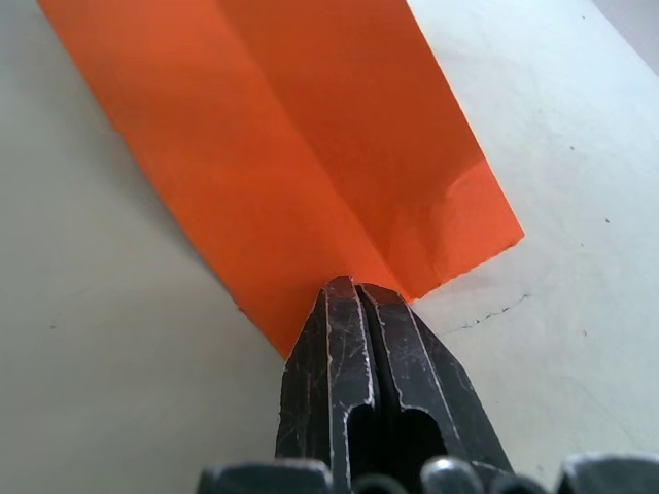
Q1. Between point (191,395) and point (584,355), which is nearer the lens?
A1. Point (191,395)

Q2. From this vantage point, how far off is point (202,341) in inches? Round it. Say it as you would aloud.
A2. Four inches

Q3. For this image, determine the depth of point (112,261). Use inches. Round it. Say it as you would aloud.
A3. Four inches

